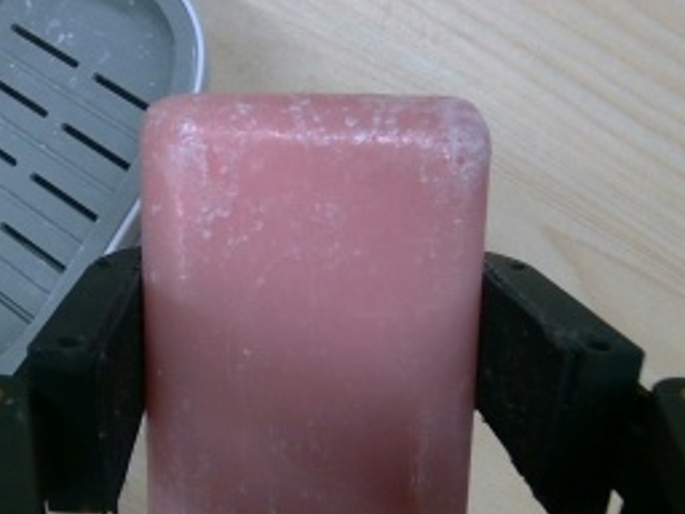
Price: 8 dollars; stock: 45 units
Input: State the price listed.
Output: 8 dollars
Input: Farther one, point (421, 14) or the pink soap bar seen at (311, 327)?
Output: point (421, 14)
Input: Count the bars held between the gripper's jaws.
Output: There is one bar between the jaws.
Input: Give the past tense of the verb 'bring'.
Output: Brought
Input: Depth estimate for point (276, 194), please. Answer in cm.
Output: 8
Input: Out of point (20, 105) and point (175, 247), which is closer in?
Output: point (175, 247)
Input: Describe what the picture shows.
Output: A black gripper holds a pink, rounded block that looks like a bar of soap above a pale wood-grain surface, with a grey slotted tray at the upper left.
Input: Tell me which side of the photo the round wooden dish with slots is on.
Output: The slotted dish is on the left, but it is grey and doesn't look wooden.
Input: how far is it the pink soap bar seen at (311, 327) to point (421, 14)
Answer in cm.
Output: 16
